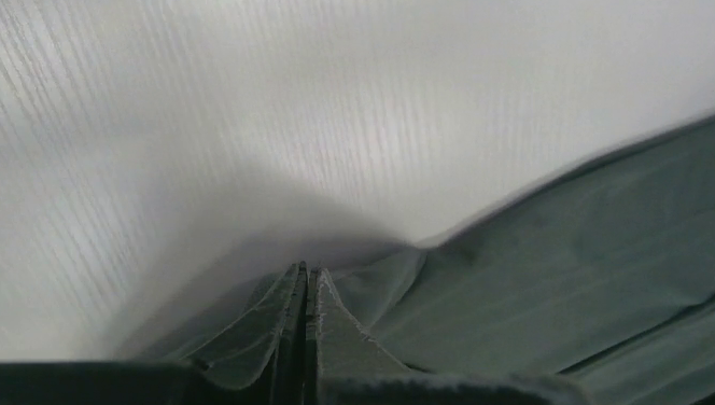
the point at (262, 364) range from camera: 0.073m
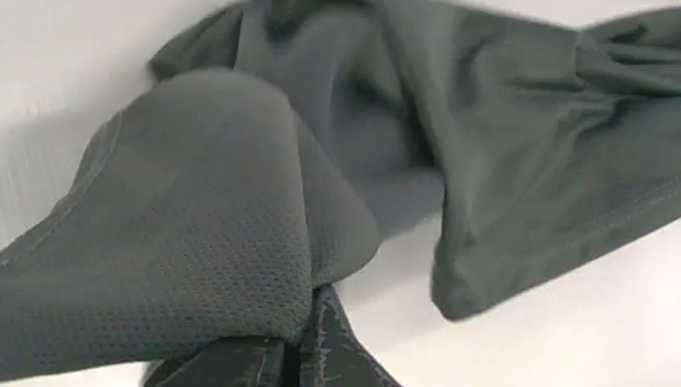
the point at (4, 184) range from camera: 0.318m
